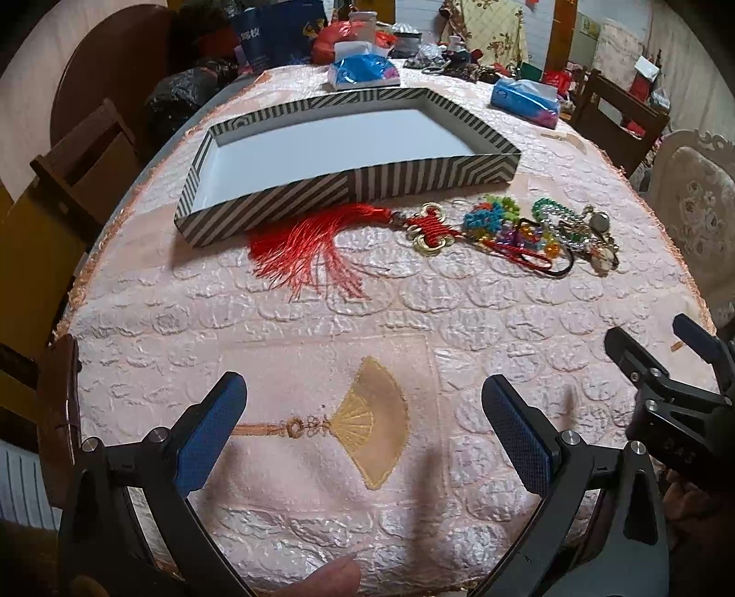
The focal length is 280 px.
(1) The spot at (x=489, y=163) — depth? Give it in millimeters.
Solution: Depth: 225 millimeters.
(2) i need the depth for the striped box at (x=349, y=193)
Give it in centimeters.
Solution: Roughly 22.1 centimeters.
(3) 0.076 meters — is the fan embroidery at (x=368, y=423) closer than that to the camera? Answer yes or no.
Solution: no
